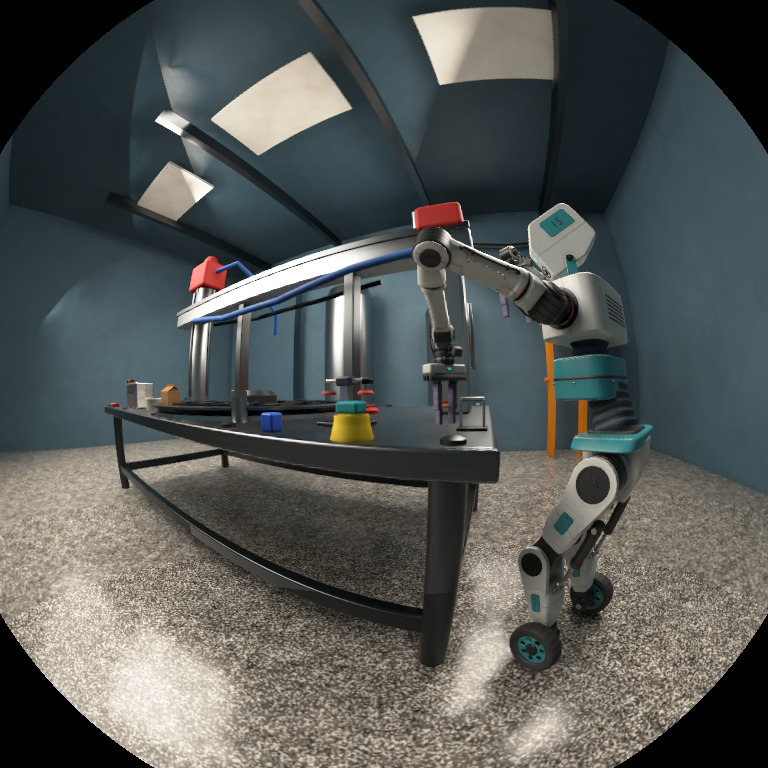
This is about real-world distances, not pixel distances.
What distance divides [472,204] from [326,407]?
4513mm

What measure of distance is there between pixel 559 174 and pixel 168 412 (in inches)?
205.86

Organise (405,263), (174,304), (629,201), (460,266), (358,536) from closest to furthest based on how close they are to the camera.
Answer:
1. (460,266)
2. (405,263)
3. (358,536)
4. (629,201)
5. (174,304)

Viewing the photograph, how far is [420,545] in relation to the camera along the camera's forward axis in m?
1.473

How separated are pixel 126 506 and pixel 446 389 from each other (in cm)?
272.2

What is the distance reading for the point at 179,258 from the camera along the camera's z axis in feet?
14.905

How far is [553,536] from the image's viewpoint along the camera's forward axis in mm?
563

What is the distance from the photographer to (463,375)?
0.793 meters

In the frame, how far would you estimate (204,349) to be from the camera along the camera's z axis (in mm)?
2433

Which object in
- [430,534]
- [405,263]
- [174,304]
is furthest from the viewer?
[174,304]

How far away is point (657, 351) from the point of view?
7.986 ft

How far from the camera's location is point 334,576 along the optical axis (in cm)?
114.8

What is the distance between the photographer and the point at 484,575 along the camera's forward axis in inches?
42.71

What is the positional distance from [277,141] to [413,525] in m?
4.345

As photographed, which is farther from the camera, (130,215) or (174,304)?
(174,304)

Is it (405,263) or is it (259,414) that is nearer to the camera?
(259,414)

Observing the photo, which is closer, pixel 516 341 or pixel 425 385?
pixel 516 341

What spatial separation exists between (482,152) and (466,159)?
26.8 centimetres

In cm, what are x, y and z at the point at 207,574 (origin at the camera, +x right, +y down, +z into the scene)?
(-93.9, 101.3, 96.2)

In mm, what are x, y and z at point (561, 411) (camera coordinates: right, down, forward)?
(2774, 430, 3575)

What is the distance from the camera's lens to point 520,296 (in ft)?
1.783

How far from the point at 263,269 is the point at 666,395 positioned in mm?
8087

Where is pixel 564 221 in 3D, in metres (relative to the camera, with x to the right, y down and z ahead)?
(0.611, -0.550, 0.652)
